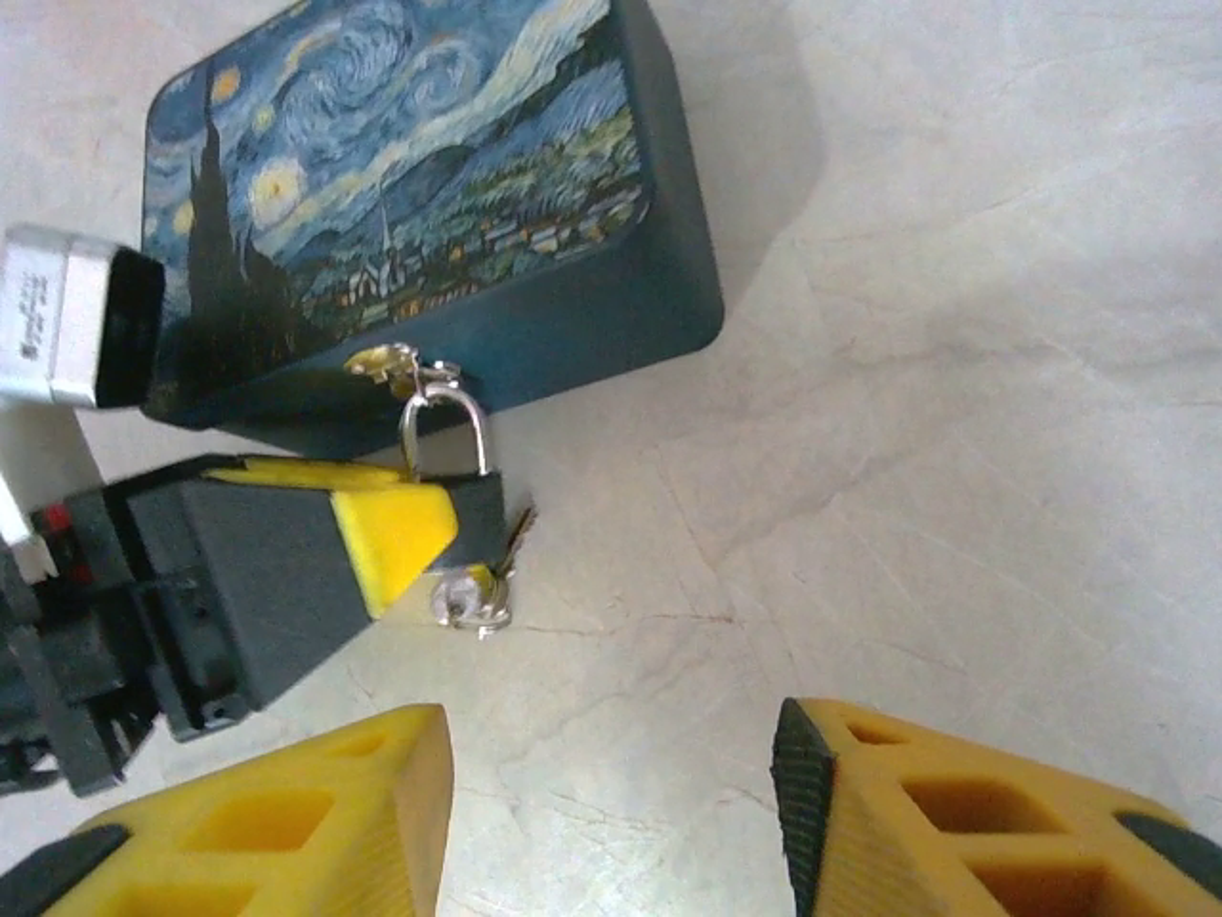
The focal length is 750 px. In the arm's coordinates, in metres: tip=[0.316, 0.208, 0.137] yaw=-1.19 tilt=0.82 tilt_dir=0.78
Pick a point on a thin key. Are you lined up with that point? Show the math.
Thin key: at (512, 541)
Going straight down, the gripper lands at: (789, 709)
Gap right in the picture ~ -0.086 m
Gap up in the picture ~ 0.053 m
Picture right, in the arm's axes = (cos(yaw), sin(yaw)) = (cos(-1.19), sin(-1.19)) = (0.372, -0.928)
Picture up, in the arm's axes = (-sin(yaw), cos(yaw)) = (0.928, 0.372)
Move = gap right * picture right + gap up * picture up = -0.086 * (0.372, -0.928) + 0.053 * (0.928, 0.372) = (0.017, 0.100) m
Target = tip + move = (0.316, 0.208) + (0.017, 0.100) = (0.333, 0.308) m
Length of the move = sqrt(0.017**2 + 0.100**2) = 0.101 m
Lined up (within 0.02 m)? 0.101 >= 0.02, so no
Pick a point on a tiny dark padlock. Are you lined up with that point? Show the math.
Tiny dark padlock: at (480, 505)
Going straight down, the gripper lands at: (789, 709)
Gap right in the picture ~ -0.084 m
Gap up in the picture ~ 0.059 m
Picture right, in the arm's axes = (cos(yaw), sin(yaw)) = (cos(-1.19), sin(-1.19)) = (0.372, -0.928)
Picture up, in the arm's axes = (-sin(yaw), cos(yaw)) = (0.928, 0.372)
Move = gap right * picture right + gap up * picture up = -0.084 * (0.372, -0.928) + 0.059 * (0.928, 0.372) = (0.024, 0.100) m
Target = tip + move = (0.316, 0.208) + (0.024, 0.100) = (0.340, 0.308) m
Length of the move = sqrt(0.024**2 + 0.100**2) = 0.103 m
Lined up (within 0.02 m)? 0.103 >= 0.02, so no
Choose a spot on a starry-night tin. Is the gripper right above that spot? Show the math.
Starry-night tin: at (422, 191)
Going straight down, the gripper lands at: (789, 709)
Gap right in the picture ~ -0.072 m
Gap up in the picture ~ 0.132 m
Picture right, in the arm's axes = (cos(yaw), sin(yaw)) = (cos(-1.19), sin(-1.19)) = (0.372, -0.928)
Picture up, in the arm's axes = (-sin(yaw), cos(yaw)) = (0.928, 0.372)
Move = gap right * picture right + gap up * picture up = -0.072 * (0.372, -0.928) + 0.132 * (0.928, 0.372) = (0.096, 0.116) m
Target = tip + move = (0.316, 0.208) + (0.096, 0.116) = (0.412, 0.324) m
Length of the move = sqrt(0.096**2 + 0.116**2) = 0.151 m
Lined up (within 0.02 m)? 0.151 >= 0.02, so no
